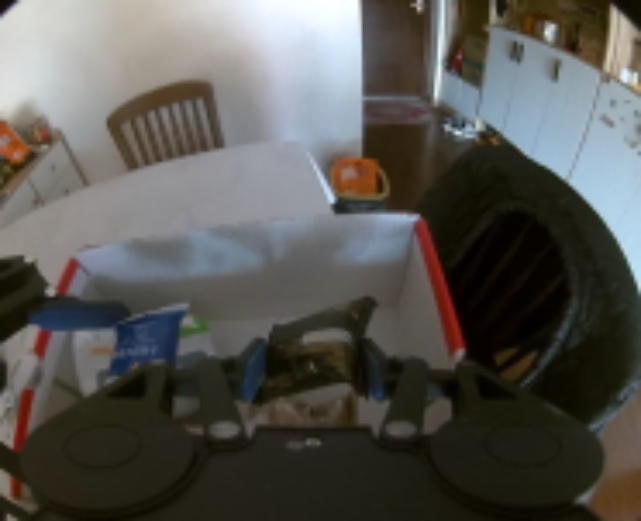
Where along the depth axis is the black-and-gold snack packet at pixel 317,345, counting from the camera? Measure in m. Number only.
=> 0.136
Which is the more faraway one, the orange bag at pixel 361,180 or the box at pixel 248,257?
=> orange bag
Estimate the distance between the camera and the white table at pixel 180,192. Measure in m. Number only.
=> 0.413
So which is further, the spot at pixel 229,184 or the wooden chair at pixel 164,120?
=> wooden chair at pixel 164,120
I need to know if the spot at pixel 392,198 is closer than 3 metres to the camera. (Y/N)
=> Y.
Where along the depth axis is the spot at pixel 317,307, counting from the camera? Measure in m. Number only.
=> 0.260
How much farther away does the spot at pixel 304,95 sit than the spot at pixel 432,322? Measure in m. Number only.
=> 0.831
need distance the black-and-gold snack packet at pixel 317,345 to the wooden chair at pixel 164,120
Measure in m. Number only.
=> 1.180
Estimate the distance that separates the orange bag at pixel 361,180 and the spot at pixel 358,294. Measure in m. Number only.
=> 0.956
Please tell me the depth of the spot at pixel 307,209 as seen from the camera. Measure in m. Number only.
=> 0.361
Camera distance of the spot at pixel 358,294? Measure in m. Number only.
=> 0.247
